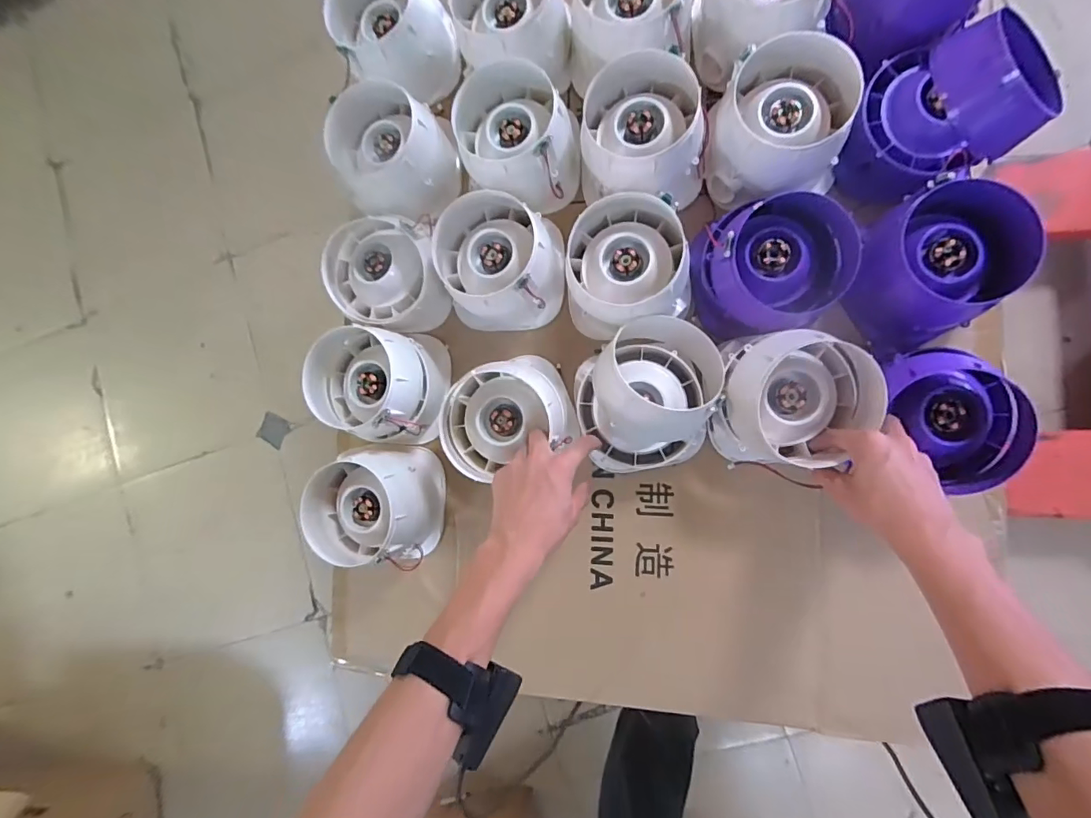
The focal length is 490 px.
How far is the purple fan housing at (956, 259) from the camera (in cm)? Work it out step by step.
Endpoints: (847, 314), (1033, 205)
Actual span ~ 21.3 cm
Span in pixels = sqrt((1033 - 847)**2 + (314 - 205)**2) = 216 px
Depth = focal length * actual span / span in pixels = 490 * 21.3 / 216 = 48.3 cm
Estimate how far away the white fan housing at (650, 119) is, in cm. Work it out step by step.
Endpoints: (657, 49), (657, 196)
Actual span ~ 15.8 cm
Span in pixels = 196 - 49 = 147 px
Depth = focal length * actual span / span in pixels = 490 * 15.8 / 147 = 52.7 cm
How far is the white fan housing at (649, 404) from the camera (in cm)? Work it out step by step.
Endpoints: (649, 316), (649, 469)
Actual span ~ 15.8 cm
Span in pixels = 469 - 316 = 153 px
Depth = focal length * actual span / span in pixels = 490 * 15.8 / 153 = 50.6 cm
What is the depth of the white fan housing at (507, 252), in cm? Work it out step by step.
Endpoints: (496, 190), (496, 331)
Actual span ~ 16.1 cm
Span in pixels = 331 - 190 = 141 px
Depth = focal length * actual span / span in pixels = 490 * 16.1 / 141 = 56.0 cm
